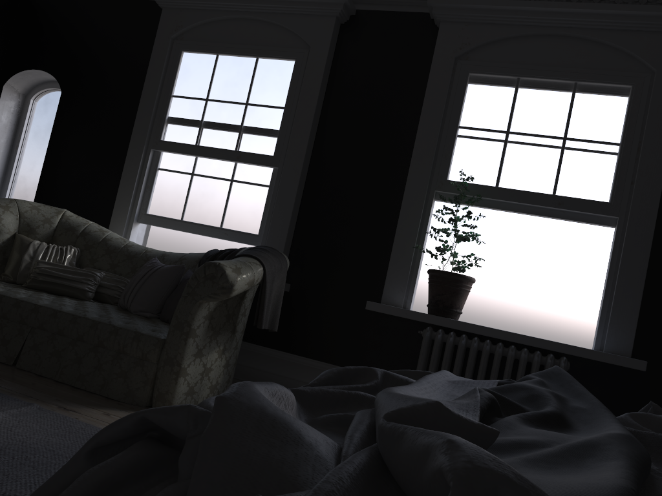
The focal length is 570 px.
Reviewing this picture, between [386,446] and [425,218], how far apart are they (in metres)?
4.08

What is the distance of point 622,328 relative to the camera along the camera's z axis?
4.07m

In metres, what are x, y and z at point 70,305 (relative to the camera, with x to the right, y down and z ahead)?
(-1.75, 0.31, 3.86)

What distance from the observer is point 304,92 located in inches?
200

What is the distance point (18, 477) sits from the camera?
81.3 inches

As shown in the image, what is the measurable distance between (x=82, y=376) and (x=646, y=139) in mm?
4198

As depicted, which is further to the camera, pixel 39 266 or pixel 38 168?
pixel 38 168

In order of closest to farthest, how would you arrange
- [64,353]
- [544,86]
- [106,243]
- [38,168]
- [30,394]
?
[30,394], [64,353], [544,86], [106,243], [38,168]

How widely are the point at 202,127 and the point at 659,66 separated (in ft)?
12.6

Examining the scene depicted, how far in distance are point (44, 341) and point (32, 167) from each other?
11.8ft

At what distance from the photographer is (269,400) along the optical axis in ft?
2.83

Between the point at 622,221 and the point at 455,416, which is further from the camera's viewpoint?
the point at 622,221

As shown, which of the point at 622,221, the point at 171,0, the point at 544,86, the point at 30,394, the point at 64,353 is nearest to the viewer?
the point at 30,394

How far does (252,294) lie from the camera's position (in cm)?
406

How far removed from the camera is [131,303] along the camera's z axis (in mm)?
4173

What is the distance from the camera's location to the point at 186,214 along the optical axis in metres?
5.41

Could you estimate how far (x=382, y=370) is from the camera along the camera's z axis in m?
1.68

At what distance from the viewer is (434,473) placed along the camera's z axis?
53 cm

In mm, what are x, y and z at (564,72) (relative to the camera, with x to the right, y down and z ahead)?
(1809, -1457, 4450)

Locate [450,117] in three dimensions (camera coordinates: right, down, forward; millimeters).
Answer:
(973, -1156, 4676)

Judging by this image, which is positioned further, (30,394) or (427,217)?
(427,217)

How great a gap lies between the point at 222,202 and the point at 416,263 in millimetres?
1916

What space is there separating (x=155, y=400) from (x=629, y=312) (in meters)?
3.27
